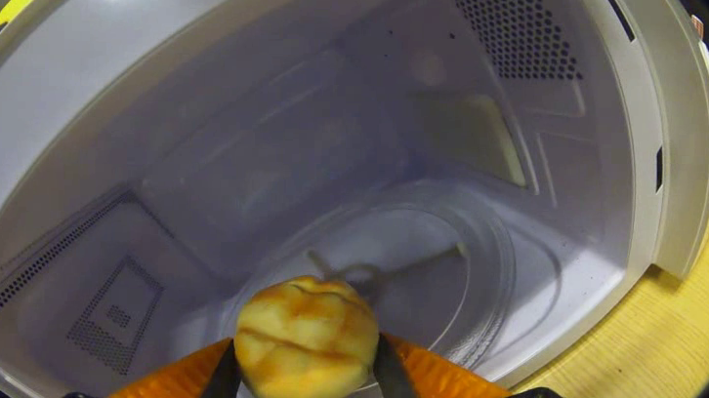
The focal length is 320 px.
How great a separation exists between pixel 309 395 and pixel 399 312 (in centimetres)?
7.9

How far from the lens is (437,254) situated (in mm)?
183

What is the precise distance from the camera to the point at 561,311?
109mm

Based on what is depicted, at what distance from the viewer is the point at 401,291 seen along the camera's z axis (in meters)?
0.174

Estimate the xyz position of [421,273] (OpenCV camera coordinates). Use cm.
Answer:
(3.9, 4.8, 17.7)

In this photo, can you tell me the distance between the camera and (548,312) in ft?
0.370

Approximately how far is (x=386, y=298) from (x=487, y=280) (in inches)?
2.36

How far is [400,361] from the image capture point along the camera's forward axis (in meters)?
0.103

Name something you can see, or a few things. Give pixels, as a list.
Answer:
- wooden table (700, 320)
- glass turntable (485, 281)
- bun (305, 340)
- microwave (611, 96)

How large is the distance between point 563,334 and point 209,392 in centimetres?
13.7

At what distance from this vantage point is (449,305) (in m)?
0.146

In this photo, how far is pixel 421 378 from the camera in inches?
3.52

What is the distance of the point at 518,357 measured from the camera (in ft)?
0.339

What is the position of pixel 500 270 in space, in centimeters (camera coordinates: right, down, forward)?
(7.5, 4.0, 14.6)
